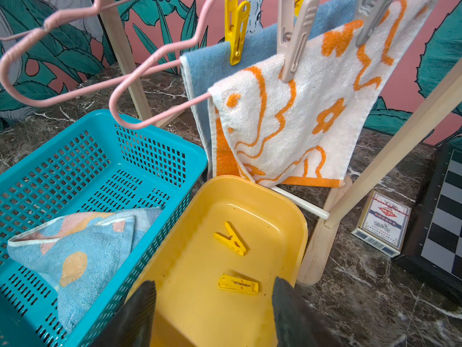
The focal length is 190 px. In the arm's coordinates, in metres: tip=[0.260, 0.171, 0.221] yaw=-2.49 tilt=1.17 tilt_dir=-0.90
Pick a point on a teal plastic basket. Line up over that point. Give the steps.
Teal plastic basket: at (71, 168)
Spot straight below the gripper: (217, 330)
Gap right in the picture: about -0.261 m
Gap up in the picture: about 0.215 m
Picture right, in the arm's axes = (cos(yaw), sin(yaw)) = (cos(-2.49), sin(-2.49)) = (-0.795, -0.606)
Picture up, in the arm's axes = (-sin(yaw), cos(yaw)) = (0.606, -0.795)
Move = gap right * picture right + gap up * picture up = -0.261 * (-0.795, -0.606) + 0.215 * (0.606, -0.795) = (0.338, -0.013) m
Goal = tip + move = (0.260, 0.171) + (0.338, -0.013) = (0.598, 0.158) m
Distance to move = sqrt(0.338^2 + (-0.013)^2) = 0.338 m
Already lined up (within 0.02 m)? 0.338 >= 0.02, so no
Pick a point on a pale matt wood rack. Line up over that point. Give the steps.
Pale matt wood rack: at (416, 123)
Spot straight below the gripper: (217, 330)
Gap right in the picture: about 0.174 m
Gap up in the picture: about 0.119 m
Picture right, in the arm's axes = (cos(yaw), sin(yaw)) = (cos(-2.49), sin(-2.49)) = (-0.795, -0.606)
Picture up, in the arm's axes = (-sin(yaw), cos(yaw)) = (0.606, -0.795)
Move = gap right * picture right + gap up * picture up = 0.174 * (-0.795, -0.606) + 0.119 * (0.606, -0.795) = (-0.066, -0.200) m
Goal = tip + move = (0.260, 0.171) + (-0.066, -0.200) = (0.194, -0.029) m
Distance to move = sqrt((-0.066)^2 + (-0.200)^2) = 0.211 m
Already lined up (within 0.02 m)? 0.211 >= 0.02, so no
